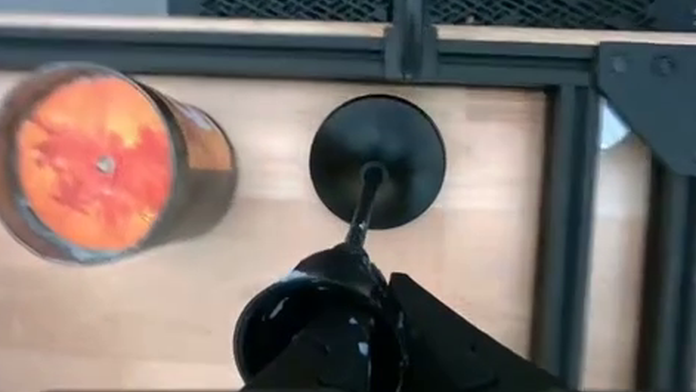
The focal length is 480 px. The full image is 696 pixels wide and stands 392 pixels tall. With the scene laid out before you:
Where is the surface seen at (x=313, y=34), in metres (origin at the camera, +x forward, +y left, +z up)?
(0.243, 0.018, 0.082)

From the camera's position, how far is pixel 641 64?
0.23 metres

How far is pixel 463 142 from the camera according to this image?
0.26 m

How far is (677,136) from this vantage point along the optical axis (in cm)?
23.4

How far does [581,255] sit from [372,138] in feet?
0.40

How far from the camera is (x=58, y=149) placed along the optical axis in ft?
0.60

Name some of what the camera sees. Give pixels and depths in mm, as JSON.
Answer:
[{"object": "black frame rail", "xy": [560, 209], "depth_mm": 243}, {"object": "red-filled jar", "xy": [104, 165], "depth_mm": 187}]

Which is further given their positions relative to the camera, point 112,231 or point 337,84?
point 337,84

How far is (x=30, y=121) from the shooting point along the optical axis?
18.0 centimetres

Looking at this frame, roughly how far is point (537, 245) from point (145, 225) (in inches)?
7.72

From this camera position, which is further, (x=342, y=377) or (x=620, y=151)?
(x=620, y=151)

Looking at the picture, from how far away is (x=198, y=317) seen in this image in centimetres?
25.9

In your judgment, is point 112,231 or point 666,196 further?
point 666,196

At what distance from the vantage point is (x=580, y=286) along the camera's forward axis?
24.4cm

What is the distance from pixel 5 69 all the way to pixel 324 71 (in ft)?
0.58

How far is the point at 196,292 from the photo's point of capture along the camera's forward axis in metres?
0.26

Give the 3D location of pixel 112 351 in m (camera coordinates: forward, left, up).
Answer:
(0.259, 0.133, -0.088)

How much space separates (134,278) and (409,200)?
0.517ft
